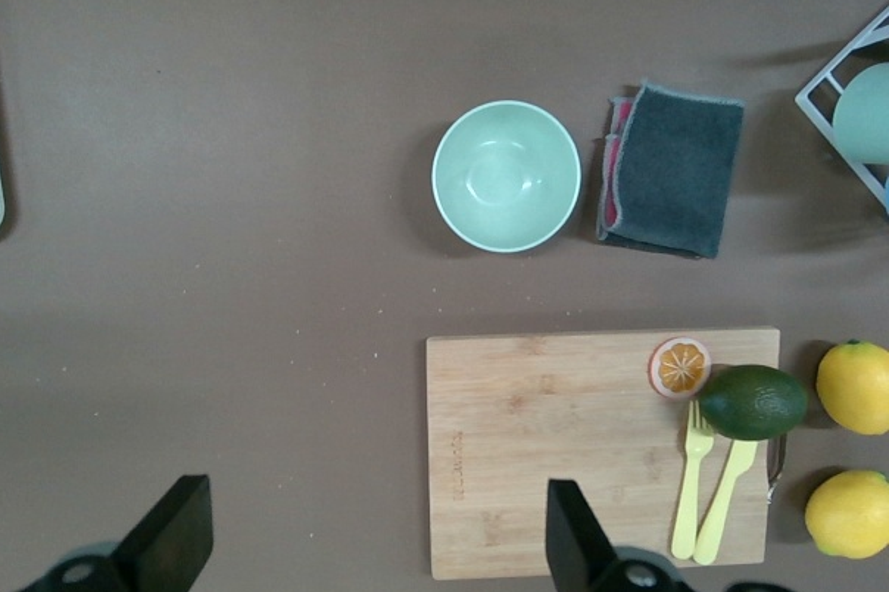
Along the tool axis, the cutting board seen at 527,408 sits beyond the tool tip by 35.0 cm.
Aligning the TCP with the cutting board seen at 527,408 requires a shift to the right.
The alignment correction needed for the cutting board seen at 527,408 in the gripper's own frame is 11.1 cm right and 9.5 cm down.
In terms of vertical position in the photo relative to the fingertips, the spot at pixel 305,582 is further down.
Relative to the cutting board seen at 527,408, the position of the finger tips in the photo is lower.
